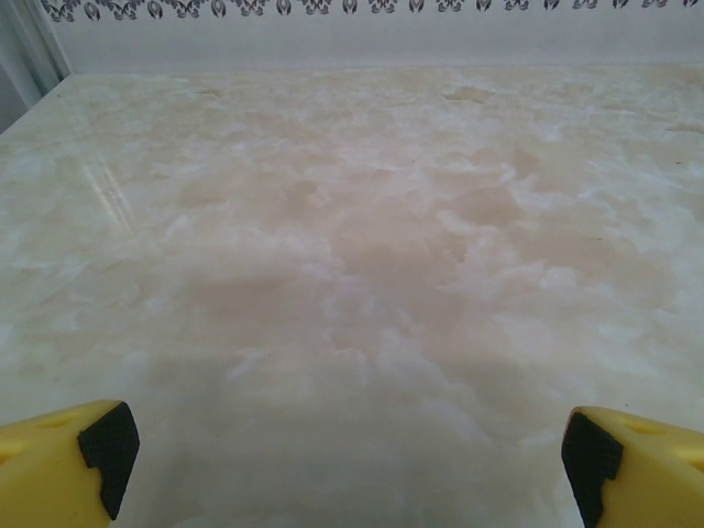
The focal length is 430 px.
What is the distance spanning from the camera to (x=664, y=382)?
171 millimetres

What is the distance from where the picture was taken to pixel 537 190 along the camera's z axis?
0.259 metres

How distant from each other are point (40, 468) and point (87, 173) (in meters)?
0.271

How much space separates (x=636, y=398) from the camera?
0.545 feet

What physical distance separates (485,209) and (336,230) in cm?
8.7

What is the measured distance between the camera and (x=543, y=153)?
286mm

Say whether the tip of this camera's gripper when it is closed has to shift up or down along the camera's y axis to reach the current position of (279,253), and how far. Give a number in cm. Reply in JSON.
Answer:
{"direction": "up", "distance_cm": 4.2}

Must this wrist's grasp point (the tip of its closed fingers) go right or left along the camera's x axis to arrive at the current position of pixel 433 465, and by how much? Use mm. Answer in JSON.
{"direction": "right", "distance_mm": 31}

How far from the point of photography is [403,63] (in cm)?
42.1

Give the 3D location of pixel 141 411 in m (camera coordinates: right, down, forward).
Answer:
(-0.080, 0.057, 0.169)

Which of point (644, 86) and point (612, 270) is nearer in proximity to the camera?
point (612, 270)

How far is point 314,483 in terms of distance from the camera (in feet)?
0.489

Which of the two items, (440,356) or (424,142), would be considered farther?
(424,142)

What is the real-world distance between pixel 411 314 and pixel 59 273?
0.182 metres

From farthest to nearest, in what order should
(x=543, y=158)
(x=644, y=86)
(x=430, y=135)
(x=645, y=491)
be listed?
(x=644, y=86), (x=430, y=135), (x=543, y=158), (x=645, y=491)

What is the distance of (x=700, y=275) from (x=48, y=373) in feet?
0.995

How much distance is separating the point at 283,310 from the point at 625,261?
172 mm

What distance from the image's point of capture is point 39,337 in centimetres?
19.6

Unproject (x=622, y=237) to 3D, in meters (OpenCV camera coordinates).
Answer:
(0.148, -0.016, 0.229)

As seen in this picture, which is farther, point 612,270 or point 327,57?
point 327,57

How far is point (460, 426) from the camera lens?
0.530ft

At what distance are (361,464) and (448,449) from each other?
3.2cm

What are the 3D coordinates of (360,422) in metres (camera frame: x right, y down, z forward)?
(0.006, 0.059, 0.164)

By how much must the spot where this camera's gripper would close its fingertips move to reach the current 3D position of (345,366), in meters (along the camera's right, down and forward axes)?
(0.000, 0.007, 0.087)

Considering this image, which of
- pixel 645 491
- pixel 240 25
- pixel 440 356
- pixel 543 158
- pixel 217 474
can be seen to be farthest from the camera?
pixel 240 25

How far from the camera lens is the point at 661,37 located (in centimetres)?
39.7

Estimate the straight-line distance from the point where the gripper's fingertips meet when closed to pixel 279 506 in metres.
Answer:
0.072
